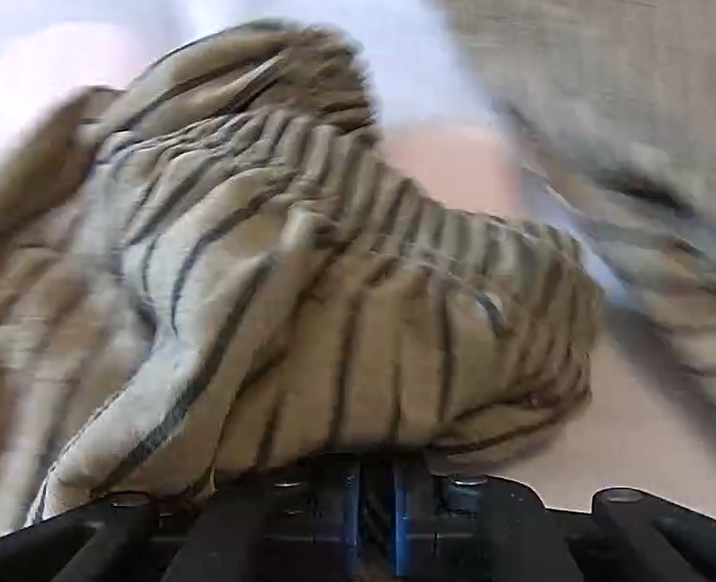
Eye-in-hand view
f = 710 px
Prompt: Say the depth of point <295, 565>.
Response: Around 9.8 cm.

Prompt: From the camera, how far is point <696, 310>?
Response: Close to 18.2 cm.

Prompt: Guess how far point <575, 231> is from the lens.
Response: Somewhere near 19.8 cm.

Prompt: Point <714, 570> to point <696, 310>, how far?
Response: About 11.7 cm, straight-line.

